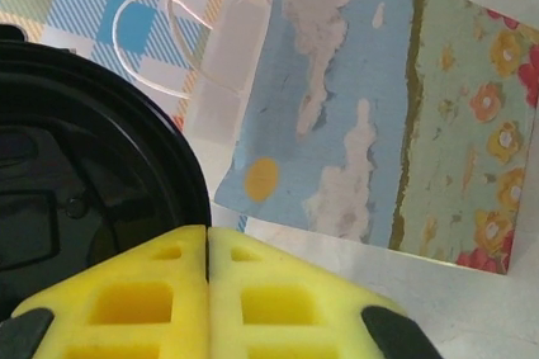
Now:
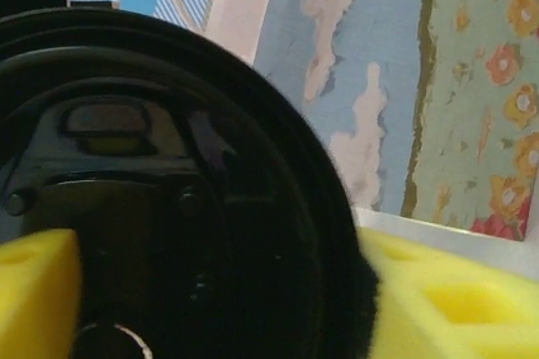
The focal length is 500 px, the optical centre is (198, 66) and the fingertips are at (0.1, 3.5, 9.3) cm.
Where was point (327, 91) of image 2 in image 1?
[319, 126]
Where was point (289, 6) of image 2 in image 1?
[284, 44]
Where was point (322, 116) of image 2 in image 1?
[314, 149]
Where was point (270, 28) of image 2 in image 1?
[266, 65]
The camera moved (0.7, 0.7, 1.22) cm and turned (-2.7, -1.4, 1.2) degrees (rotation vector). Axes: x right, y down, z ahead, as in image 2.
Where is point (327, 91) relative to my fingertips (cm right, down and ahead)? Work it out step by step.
In image 1: (319, 126)
Lens distortion: small
Corrected for the turn = (319, 126) rotated by (2.7, 1.4, -1.2) degrees = (332, 100)
Parallax in y = 100 - 91 = 9 px, too small to triangulate
Depth by eye ~ 34.4 cm
Right of the camera = (x - centre x) * depth / focal length = (327 - 198) * 34.4 / 500 = 8.9 cm
Down from the camera = (y - centre y) * depth / focal length = (91 - 66) * 34.4 / 500 = 1.7 cm
From the fingertips = (right, down, depth) - fingertips = (8.9, 1.7, 34.4) - (0.1, 3.5, 9.3) = (8.8, -1.8, 25.1) cm
Is that point where the fingertips would close? no
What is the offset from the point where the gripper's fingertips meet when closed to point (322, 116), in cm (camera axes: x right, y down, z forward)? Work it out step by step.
In image 1: (314, 149)
Lens distortion: small
Corrected for the turn = (314, 149) rotated by (2.7, 1.4, -1.2) degrees = (328, 123)
Parallax in y = 123 - 116 = 7 px, too small to triangulate
Depth by eye ~ 34.3 cm
Right of the camera = (x - centre x) * depth / focal length = (322 - 198) * 34.3 / 500 = 8.5 cm
Down from the camera = (y - centre y) * depth / focal length = (116 - 66) * 34.3 / 500 = 3.4 cm
From the fingertips = (right, down, depth) - fingertips = (8.5, 3.4, 34.3) - (0.1, 3.5, 9.3) = (8.4, -0.1, 25.0) cm
Is that point where the fingertips would close? no
